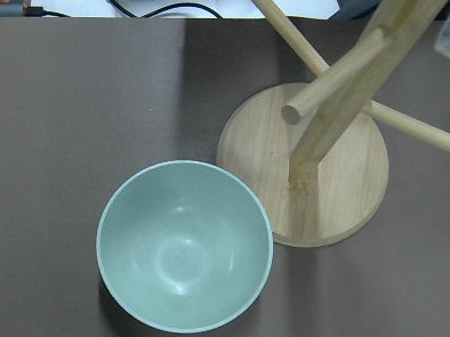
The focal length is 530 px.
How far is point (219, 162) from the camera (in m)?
0.48
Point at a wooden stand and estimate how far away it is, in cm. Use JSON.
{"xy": [315, 169], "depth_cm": 46.4}
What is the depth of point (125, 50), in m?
0.51
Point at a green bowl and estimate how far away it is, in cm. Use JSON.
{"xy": [186, 246], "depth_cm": 45.6}
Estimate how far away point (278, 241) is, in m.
0.46
